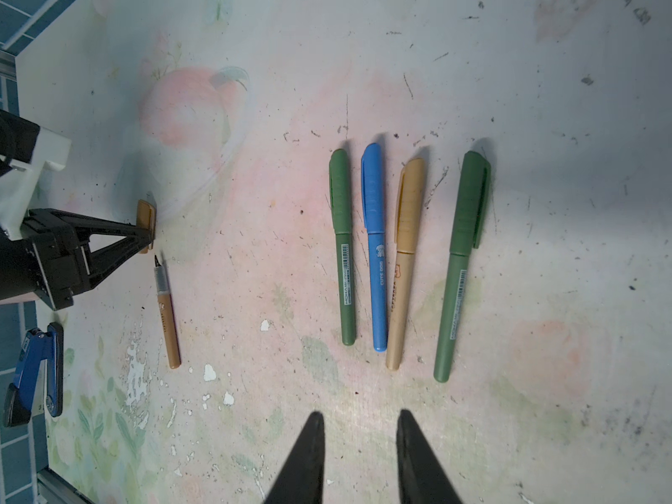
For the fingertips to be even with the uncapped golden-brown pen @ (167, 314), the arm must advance 20 cm.
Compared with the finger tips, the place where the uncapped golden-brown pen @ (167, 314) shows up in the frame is higher.
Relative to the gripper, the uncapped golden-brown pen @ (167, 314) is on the left.
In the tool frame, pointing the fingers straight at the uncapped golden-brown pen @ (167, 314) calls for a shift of 21 cm left and 11 cm down.
